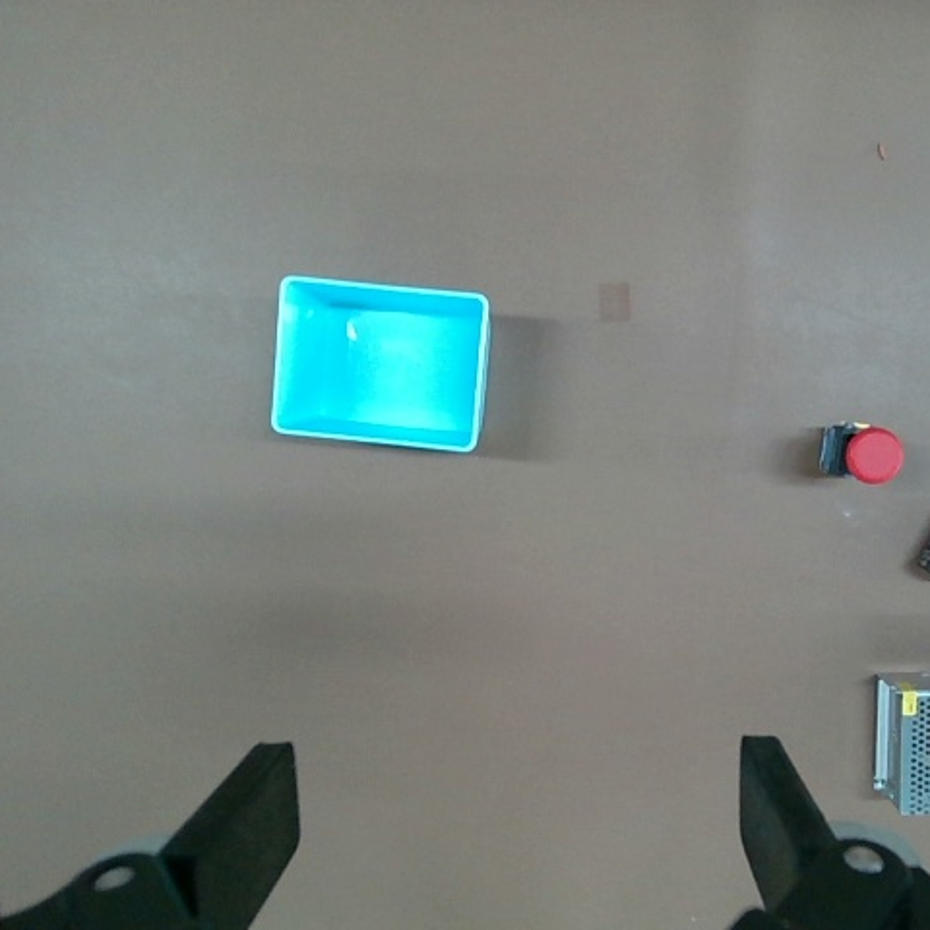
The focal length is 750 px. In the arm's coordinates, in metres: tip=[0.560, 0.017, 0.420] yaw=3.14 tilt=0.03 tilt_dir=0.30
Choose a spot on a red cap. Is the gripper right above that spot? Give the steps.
Red cap: pixel (876, 450)
Where the gripper would land: (574, 499)
Offset right in the image ~ 0.207 m
Offset up in the image ~ 0.039 m
Image right, in the arm's axes = (cos(yaw), sin(yaw)) = (cos(3.14), sin(3.14)) = (-1.000, 0.002)
Image up, in the arm's axes = (-sin(yaw), cos(yaw)) = (-0.002, -1.000)
Move = offset right * image right + offset up * image up = 0.207 * (-1.000, 0.002) + 0.039 * (-0.002, -1.000) = (-0.207, -0.039) m
Goal = tip + move = (0.560, 0.017) + (-0.207, -0.039) = (0.353, -0.022) m
Distance to move = sqrt((-0.207)**2 + (-0.039)**2) = 0.211 m
Lined up (within 0.02 m)? 0.211 >= 0.02, so no
